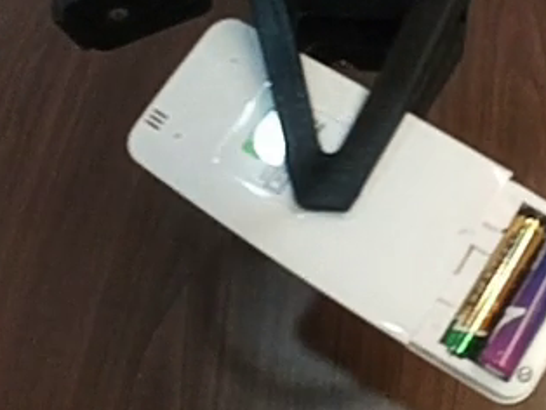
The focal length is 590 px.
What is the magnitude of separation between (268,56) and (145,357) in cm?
21.5

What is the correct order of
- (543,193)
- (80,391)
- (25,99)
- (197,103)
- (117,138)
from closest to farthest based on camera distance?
(197,103), (543,193), (80,391), (117,138), (25,99)

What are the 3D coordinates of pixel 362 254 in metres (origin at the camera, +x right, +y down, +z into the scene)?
(0.023, 0.013, 0.152)

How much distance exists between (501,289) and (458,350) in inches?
0.78

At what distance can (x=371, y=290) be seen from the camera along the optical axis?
15.0 cm

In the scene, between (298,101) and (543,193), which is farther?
(543,193)

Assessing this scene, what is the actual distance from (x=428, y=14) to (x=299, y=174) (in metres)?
0.055

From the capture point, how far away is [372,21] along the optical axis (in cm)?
16.0

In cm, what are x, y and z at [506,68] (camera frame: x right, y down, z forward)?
(14.3, -8.4, 33.3)

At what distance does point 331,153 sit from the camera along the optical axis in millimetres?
155

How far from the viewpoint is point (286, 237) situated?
157mm

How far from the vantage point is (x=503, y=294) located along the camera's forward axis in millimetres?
144

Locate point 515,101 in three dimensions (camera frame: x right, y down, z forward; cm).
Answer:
(14.3, -6.1, 32.2)

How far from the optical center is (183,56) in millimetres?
410

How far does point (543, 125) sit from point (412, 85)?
20.0 centimetres

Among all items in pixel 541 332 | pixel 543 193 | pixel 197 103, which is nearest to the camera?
pixel 541 332

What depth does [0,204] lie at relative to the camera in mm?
399

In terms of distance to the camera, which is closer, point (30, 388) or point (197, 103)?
point (197, 103)

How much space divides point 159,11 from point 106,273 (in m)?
0.197

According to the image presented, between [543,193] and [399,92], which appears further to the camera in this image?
[543,193]

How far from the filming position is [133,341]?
32.3cm

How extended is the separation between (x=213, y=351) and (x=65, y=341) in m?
0.098

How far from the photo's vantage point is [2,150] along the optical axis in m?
0.424
